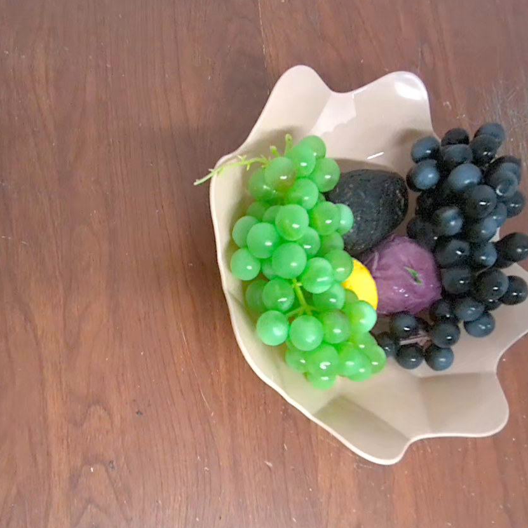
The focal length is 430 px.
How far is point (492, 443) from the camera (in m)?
0.351
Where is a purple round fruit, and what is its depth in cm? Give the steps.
Position in the image: (403, 275)
Edge pixels: (391, 235), (415, 315)
Apparent size = sqrt((415 - 391)**2 + (315 - 235)**2) = 84 px
Physical size ~ 5.5 cm
Depth = focal length * physical size / apparent size = 430 * 5.5 / 84 = 28.2 cm
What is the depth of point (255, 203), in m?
0.266
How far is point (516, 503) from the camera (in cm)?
34.8
